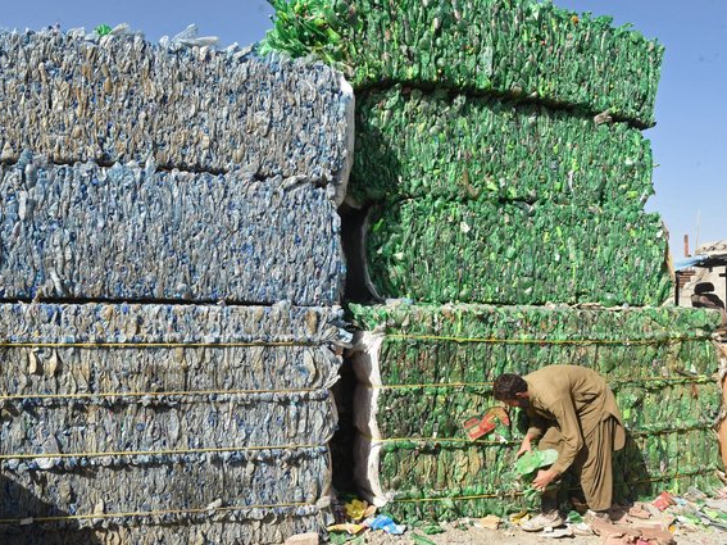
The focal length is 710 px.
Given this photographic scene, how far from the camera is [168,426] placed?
4663 mm

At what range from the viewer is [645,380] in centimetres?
608

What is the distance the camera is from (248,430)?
4.83m

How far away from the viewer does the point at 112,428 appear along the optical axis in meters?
4.56

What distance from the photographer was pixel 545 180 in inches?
242

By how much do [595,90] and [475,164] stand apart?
144 centimetres

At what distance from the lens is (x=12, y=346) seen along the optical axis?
4387mm

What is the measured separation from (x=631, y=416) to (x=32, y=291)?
470 cm

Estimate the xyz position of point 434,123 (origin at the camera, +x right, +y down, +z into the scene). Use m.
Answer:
(0.57, -1.20, 5.76)

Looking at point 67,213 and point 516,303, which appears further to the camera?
point 516,303

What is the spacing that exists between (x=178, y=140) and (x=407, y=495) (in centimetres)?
299

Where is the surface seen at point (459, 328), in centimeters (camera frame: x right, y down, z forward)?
(73, 43, 543)

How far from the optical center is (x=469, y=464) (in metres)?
5.42

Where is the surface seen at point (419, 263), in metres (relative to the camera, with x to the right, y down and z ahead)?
(0.45, -0.07, 5.66)

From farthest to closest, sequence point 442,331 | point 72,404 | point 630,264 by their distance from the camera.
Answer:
point 630,264 → point 442,331 → point 72,404

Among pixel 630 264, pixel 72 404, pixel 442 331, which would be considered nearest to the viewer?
pixel 72 404

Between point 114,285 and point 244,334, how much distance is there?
0.90m

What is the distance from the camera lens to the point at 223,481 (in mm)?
4782

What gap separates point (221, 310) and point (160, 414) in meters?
0.78

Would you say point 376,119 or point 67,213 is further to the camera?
point 376,119

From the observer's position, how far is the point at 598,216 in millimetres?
6284

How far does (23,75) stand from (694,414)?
19.5 feet

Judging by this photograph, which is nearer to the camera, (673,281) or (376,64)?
(376,64)
